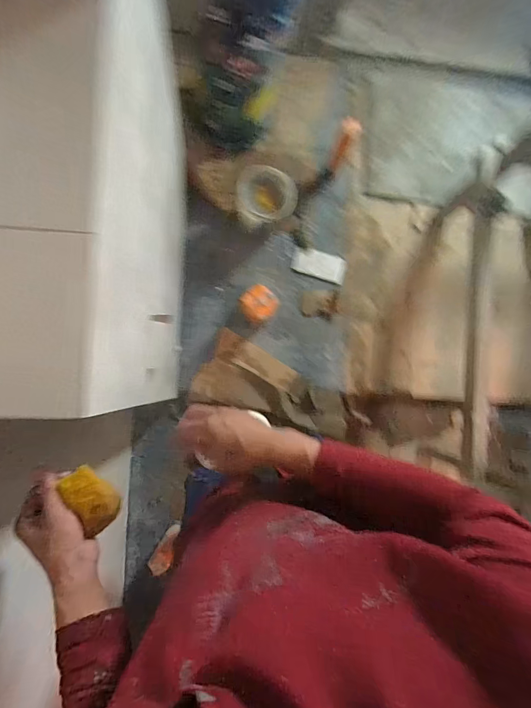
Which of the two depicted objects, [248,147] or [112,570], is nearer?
[112,570]

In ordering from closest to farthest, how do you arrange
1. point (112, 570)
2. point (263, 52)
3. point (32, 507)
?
point (32, 507) → point (112, 570) → point (263, 52)

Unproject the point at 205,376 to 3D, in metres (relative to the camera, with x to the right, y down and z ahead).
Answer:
(-0.219, 0.083, 1.336)

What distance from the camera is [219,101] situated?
1.266 metres

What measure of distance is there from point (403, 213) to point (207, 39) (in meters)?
0.919

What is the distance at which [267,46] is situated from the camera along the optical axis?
1.218 meters

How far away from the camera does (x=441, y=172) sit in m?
1.456

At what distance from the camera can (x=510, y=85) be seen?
155.7cm

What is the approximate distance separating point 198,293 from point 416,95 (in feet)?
4.489

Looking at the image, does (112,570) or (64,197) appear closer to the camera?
(64,197)

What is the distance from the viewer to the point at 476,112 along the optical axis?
157.6cm

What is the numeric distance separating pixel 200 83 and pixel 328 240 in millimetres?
679

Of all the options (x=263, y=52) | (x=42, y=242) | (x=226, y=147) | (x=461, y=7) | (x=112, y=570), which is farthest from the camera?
(x=461, y=7)

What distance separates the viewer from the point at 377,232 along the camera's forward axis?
1444 millimetres

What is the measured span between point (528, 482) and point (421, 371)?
0.666 metres

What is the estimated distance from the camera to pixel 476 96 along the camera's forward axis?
159.1cm

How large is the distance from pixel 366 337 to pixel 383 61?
4.196 feet

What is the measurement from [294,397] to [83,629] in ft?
3.404

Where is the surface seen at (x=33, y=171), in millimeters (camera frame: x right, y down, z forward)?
(-290, -228, 460)

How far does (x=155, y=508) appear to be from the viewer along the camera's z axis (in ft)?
4.309

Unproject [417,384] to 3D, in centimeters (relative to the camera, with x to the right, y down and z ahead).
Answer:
(60.3, 12.2, 146.1)

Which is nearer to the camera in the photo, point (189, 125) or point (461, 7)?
point (189, 125)

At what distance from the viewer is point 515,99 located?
1530 millimetres
